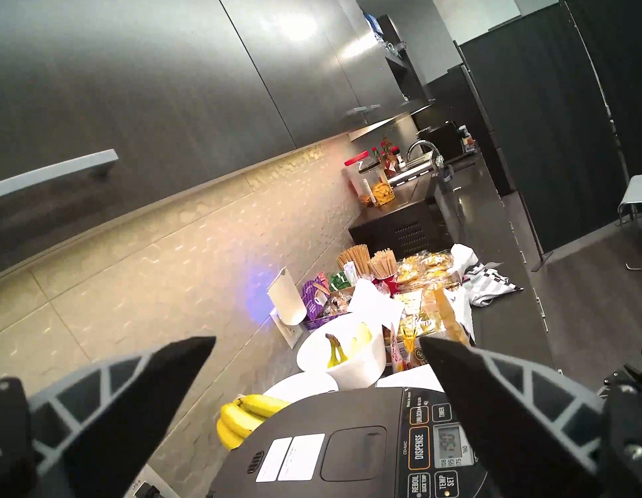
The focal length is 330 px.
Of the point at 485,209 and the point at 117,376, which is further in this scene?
the point at 485,209

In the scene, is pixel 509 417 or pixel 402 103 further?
pixel 402 103

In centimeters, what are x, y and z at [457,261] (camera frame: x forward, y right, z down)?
(105.9, 45.6, 4.0)

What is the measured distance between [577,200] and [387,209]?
2.333 meters

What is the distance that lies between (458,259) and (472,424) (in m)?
1.075

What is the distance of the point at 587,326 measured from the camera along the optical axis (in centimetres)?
173.0

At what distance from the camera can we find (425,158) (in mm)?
1790

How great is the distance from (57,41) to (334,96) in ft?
1.969

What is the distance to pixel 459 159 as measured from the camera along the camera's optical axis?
339.9 cm

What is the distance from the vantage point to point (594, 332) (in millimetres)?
1656

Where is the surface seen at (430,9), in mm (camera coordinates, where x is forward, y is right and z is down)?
(4565, 1696, -3708)

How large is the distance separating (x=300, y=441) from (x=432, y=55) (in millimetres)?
5756

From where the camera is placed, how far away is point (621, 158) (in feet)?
7.664

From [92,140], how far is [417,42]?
579.6 cm

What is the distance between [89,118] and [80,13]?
0.115 m

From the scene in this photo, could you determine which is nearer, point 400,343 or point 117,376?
point 117,376

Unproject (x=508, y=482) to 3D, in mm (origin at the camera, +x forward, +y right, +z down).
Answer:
(67, 46, 56)

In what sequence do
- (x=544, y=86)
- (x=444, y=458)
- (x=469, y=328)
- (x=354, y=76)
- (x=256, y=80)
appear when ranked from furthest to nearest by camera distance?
(x=544, y=86) → (x=354, y=76) → (x=469, y=328) → (x=256, y=80) → (x=444, y=458)

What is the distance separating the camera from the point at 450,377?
0.091m

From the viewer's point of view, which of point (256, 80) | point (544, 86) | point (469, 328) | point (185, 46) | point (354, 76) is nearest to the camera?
point (185, 46)

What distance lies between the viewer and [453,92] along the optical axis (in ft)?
12.883

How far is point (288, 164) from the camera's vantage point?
3.757ft

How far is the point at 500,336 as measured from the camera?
77.4 centimetres
